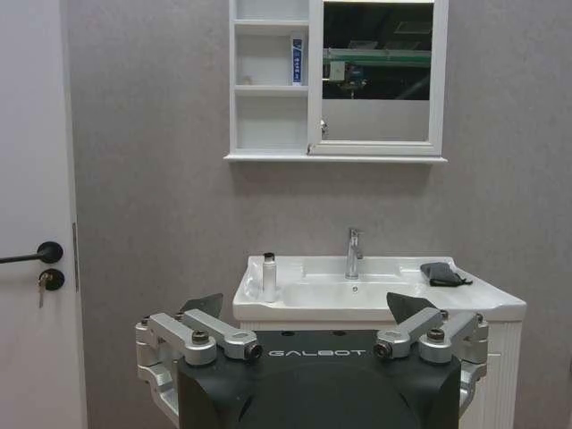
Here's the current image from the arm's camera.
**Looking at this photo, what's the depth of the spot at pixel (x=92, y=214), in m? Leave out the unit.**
1.32

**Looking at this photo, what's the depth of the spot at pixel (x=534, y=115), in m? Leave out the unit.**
1.31

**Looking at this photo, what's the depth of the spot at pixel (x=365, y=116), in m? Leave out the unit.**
1.23

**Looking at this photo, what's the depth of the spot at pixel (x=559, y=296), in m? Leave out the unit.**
1.38

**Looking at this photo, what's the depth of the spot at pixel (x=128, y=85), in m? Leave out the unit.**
1.28

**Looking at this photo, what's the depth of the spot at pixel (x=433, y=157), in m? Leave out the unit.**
1.22

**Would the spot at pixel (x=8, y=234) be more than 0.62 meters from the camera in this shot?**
yes

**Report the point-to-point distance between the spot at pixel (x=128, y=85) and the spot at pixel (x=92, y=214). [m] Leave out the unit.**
0.50

